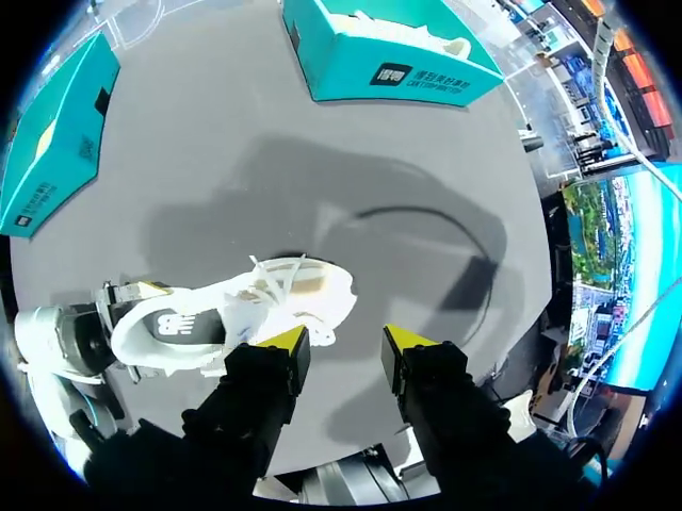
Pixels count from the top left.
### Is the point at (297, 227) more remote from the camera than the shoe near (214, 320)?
yes

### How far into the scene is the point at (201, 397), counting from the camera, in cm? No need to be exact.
about 23 cm

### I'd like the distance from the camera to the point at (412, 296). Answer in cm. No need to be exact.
about 33 cm

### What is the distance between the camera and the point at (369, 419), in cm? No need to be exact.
about 31 cm

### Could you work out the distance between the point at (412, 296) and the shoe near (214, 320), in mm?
about 282 mm

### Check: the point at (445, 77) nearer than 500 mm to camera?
yes

